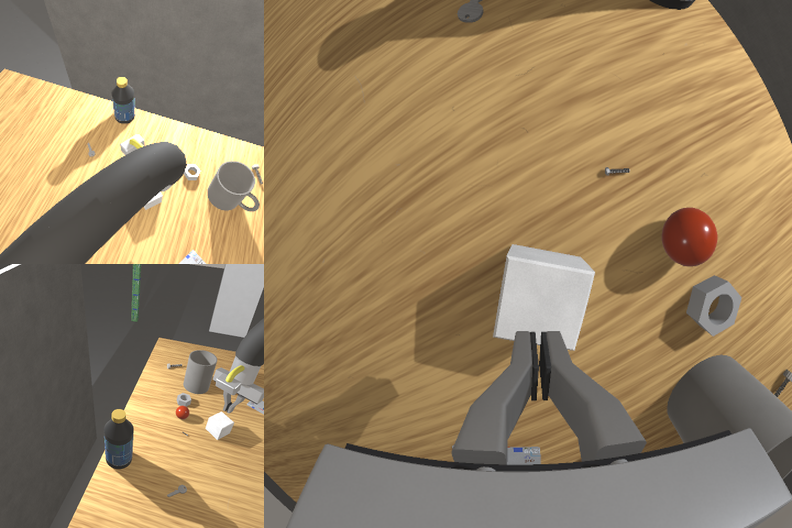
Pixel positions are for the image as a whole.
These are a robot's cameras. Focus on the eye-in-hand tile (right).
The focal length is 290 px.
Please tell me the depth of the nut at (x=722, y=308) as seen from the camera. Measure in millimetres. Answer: 194 mm
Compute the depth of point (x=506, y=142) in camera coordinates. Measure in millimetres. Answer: 181 mm
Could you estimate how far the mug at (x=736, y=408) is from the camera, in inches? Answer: 5.8 in
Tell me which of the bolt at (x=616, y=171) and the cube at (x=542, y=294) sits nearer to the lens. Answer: the cube
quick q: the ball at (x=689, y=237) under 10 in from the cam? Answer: yes
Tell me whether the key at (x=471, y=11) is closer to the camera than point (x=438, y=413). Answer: yes
